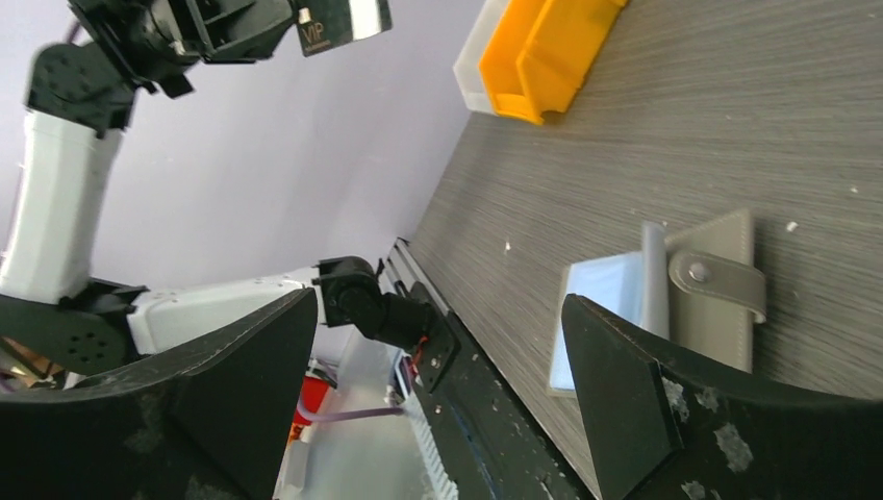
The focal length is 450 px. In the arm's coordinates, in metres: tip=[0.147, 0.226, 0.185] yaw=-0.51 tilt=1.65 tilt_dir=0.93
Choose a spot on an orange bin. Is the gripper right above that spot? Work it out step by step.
Orange bin: pixel (550, 35)
Spot straight below the gripper: (757, 430)
Gap right in the picture: about 0.033 m (measured in the arm's xy plane; from this camera angle, the point appears left of the landing spot)
Gap up in the picture: about 0.369 m
Picture right, in the arm's axes = (cos(yaw), sin(yaw)) = (cos(-0.51), sin(-0.51)) = (0.873, -0.488)
Picture up, in the arm's axes = (-sin(yaw), cos(yaw)) = (0.488, 0.873)
Move = gap right * picture right + gap up * picture up = 0.033 * (0.873, -0.488) + 0.369 * (0.488, 0.873) = (0.209, 0.306) m
Target = tip + move = (0.147, 0.226) + (0.209, 0.306) = (0.356, 0.532) m
Distance to move = sqrt(0.209^2 + 0.306^2) = 0.371 m
Lined up (within 0.02 m)? 0.371 >= 0.02, so no
